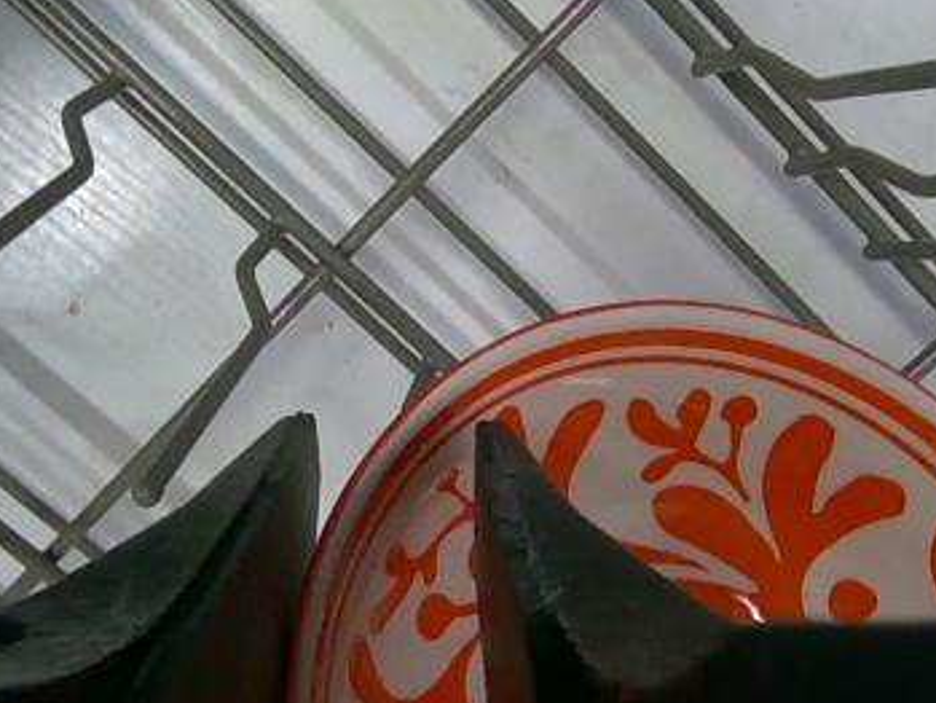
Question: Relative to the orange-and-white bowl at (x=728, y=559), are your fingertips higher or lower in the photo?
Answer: higher

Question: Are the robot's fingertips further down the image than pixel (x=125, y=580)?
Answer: no

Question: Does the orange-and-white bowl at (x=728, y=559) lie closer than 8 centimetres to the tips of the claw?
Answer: yes

